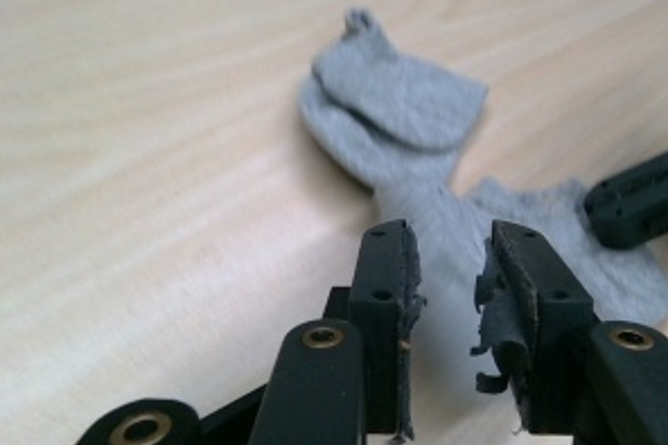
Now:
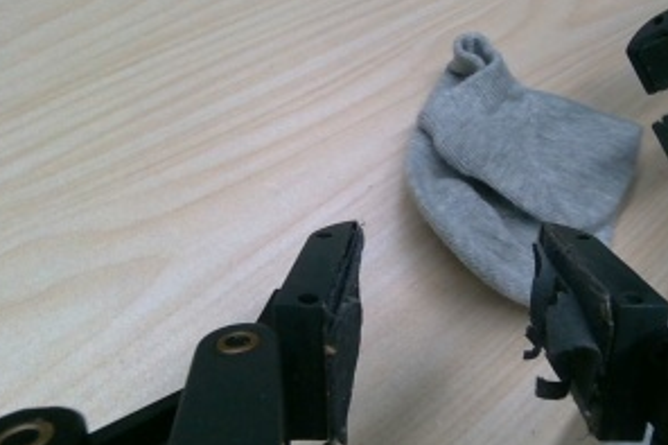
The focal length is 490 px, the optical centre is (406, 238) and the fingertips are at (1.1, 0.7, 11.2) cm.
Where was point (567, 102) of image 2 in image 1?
[432, 64]
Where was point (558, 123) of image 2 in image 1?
[424, 78]
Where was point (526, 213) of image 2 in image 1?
[389, 134]
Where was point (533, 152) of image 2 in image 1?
[401, 97]
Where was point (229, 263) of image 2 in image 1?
[150, 158]
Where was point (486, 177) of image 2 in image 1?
[361, 109]
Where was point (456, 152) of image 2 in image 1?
[340, 91]
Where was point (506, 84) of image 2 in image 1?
[383, 46]
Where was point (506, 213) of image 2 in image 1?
[373, 133]
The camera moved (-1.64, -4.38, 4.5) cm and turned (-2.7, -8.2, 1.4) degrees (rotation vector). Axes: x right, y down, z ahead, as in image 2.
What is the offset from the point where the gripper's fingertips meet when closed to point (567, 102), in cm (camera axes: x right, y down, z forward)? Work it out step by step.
Match in image 1: (432, 64)
Lens distortion: small
Corrected for the turn = (432, 64) rotated by (2.7, 8.2, -1.4) degrees = (500, 33)
Parallax in y = 33 − 102 = -69 px
Pixels from centre = 33 − 238 = -205 px
Depth = (focal length × move down − pixels from centre × move ahead) ÷ parallax = (490 × (-4.38) − (-205) × 4.5) ÷ (-69) = (-2146.2 − (-922.5)) ÷ (-69) = -1223.7 ÷ (-69) = 17.7 cm
Right of the camera = (x − centre x) × depth ÷ focal length = (567 − 406) × 17.7 ÷ 490 = 5.8 cm
Down from the camera = (y − centre y) × depth ÷ focal length = (102 − 238) × 17.7 ÷ 490 = -4.9 cm
Offset = (right, down, depth) − fingertips = (5.8, -4.9, 17.7) − (1.1, 0.7, 11.2) = (4.7, -5.6, 6.5) cm
Between the fingers? no
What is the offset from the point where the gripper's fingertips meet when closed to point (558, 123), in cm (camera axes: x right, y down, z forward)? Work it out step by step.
Match in image 1: (424, 78)
Lens distortion: small
Corrected for the turn = (424, 78) rotated by (2.7, 8.2, -1.4) degrees = (492, 48)
Parallax in y = 48 − 123 = -75 px
Pixels from centre = 48 − 238 = -190 px
Depth = (focal length × move down − pixels from centre × move ahead) ÷ parallax = (490 × (-4.38) − (-190) × 4.5) ÷ (-75) = (-2146.2 − (-855)) ÷ (-75) = -1291.2 ÷ (-75) = 17.2 cm
Right of the camera = (x − centre x) × depth ÷ focal length = (558 − 406) × 17.2 ÷ 490 = 5.3 cm
Down from the camera = (y − centre y) × depth ÷ focal length = (123 − 238) × 17.2 ÷ 490 = -4.0 cm
Offset = (right, down, depth) − fingertips = (5.3, -4.0, 17.2) − (1.1, 0.7, 11.2) = (4.2, -4.7, 6.0) cm
Between the fingers? no
